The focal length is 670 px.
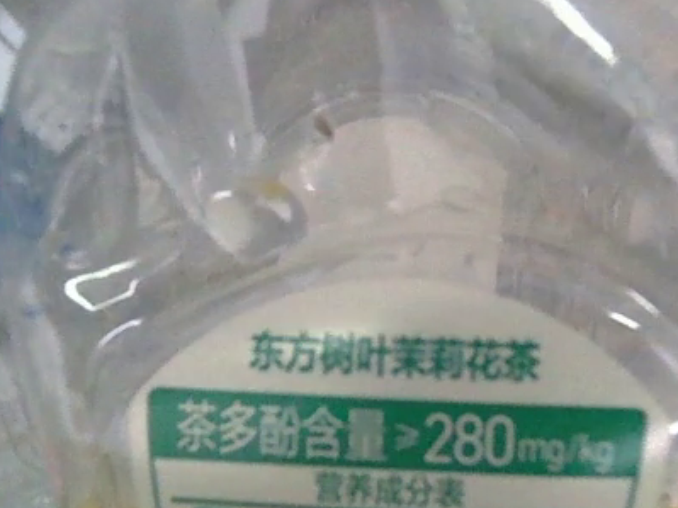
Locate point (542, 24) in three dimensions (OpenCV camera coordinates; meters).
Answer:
(0.056, -0.063, 0.183)

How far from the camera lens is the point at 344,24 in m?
0.188

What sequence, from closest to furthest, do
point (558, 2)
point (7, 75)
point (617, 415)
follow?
1. point (617, 415)
2. point (7, 75)
3. point (558, 2)

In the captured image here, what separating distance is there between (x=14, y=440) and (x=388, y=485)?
186 millimetres

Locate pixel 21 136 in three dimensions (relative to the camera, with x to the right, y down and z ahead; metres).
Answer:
(-0.081, -0.030, 0.176)

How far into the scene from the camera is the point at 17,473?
202 millimetres

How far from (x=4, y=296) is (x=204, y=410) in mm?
174

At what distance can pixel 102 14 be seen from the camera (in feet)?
0.619

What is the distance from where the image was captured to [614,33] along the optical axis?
7.08 inches

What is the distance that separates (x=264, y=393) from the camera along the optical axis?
0.052 m

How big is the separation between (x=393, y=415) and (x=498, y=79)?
0.155 meters

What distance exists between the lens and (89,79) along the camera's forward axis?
0.181 metres

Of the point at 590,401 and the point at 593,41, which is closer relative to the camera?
the point at 590,401

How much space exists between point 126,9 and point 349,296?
0.540ft

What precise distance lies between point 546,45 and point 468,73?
0.89 inches

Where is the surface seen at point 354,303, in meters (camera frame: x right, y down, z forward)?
(0.001, 0.004, 0.051)

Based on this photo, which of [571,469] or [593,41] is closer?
[571,469]

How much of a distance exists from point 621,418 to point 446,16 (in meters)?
0.158

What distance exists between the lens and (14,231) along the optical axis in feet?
0.583

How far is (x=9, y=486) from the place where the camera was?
203 mm

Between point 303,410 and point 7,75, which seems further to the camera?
point 7,75

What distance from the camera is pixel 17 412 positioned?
0.662 ft

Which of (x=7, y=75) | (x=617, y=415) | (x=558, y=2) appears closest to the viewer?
(x=617, y=415)
